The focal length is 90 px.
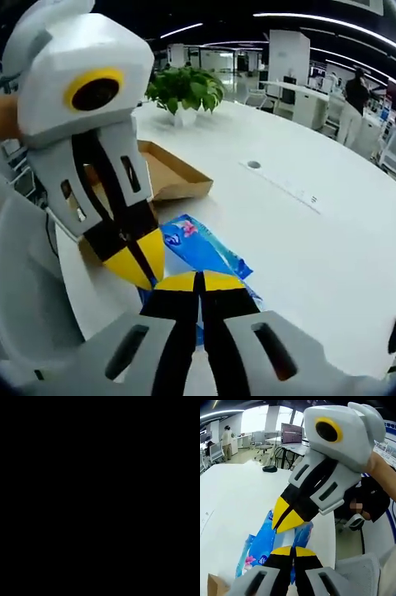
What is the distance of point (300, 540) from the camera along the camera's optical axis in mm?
116

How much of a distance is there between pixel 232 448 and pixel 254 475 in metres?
3.38

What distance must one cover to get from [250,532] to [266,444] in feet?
9.04

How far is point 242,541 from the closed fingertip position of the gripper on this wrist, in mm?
223

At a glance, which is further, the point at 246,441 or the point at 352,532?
the point at 246,441

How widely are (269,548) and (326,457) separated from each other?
0.14m

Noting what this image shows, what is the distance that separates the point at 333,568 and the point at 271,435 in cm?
442.2

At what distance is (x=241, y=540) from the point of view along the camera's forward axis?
0.724 ft

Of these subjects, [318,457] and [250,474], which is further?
[250,474]

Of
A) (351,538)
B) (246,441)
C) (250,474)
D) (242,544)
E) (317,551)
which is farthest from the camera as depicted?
(246,441)

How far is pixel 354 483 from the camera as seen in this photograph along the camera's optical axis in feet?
0.25

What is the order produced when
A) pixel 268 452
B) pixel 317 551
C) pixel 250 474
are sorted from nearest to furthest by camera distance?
1. pixel 317 551
2. pixel 250 474
3. pixel 268 452

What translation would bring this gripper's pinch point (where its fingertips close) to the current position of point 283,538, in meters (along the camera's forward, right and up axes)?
(-0.006, -0.013, 0.004)

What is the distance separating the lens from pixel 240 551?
195 mm

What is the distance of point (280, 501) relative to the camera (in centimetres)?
11.0

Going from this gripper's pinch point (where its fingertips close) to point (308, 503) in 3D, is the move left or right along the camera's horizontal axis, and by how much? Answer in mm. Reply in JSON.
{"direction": "right", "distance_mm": 19}

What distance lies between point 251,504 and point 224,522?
0.492 feet

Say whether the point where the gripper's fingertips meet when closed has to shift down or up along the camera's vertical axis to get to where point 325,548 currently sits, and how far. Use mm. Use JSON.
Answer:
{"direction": "down", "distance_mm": 120}

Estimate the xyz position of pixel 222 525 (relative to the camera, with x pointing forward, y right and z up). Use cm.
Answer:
(23.1, -30.1, -9.9)

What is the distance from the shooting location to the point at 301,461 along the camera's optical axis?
11.0cm

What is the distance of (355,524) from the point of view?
75.4 centimetres

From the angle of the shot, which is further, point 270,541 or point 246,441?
point 246,441

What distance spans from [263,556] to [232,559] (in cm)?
21.2

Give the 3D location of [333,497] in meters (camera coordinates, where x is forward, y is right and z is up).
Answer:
(0.086, 0.037, 0.001)

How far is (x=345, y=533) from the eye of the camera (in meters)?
1.19

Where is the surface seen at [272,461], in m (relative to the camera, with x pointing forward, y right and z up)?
(2.268, -0.708, 1.060)

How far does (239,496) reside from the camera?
347 millimetres
